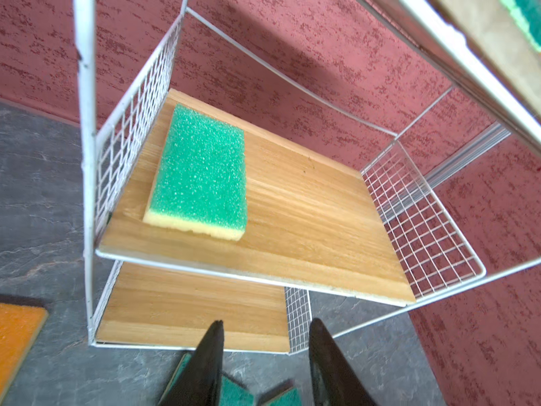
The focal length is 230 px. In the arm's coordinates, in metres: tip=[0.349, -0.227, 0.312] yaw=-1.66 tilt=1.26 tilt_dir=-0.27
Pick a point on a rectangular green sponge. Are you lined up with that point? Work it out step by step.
Rectangular green sponge: pixel (197, 196)
Spot straight below the gripper: (146, 399)
Error right in the image ~ -0.033 m, ignoring height (the point only appears right of the landing spot because of the viewpoint)
Error up in the image ~ 0.088 m
Image right, in the arm's axes = (cos(yaw), sin(yaw)) = (cos(-1.66), sin(-1.66)) = (-0.089, -0.996)
Image up, in the arm's axes = (-sin(yaw), cos(yaw)) = (0.996, -0.089)
Move = error right * image right + error up * image up = -0.033 * (-0.089, -0.996) + 0.088 * (0.996, -0.089) = (0.091, 0.025) m
Target = tip + move = (0.349, -0.227) + (0.091, 0.025) = (0.440, -0.202) m
Distance to move = sqrt(0.091**2 + 0.025**2) = 0.094 m
Lined up (within 0.02 m)? 0.094 >= 0.02, so no
